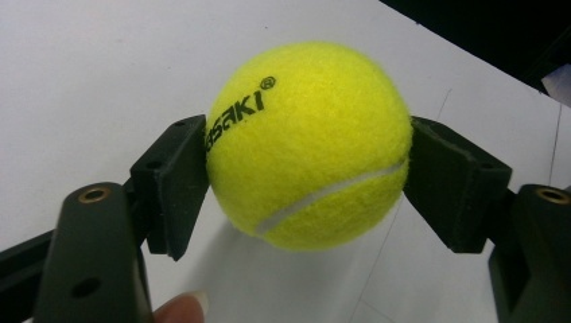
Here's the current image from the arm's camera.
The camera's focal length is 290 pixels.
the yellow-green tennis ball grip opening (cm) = 5
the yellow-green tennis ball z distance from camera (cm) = 6
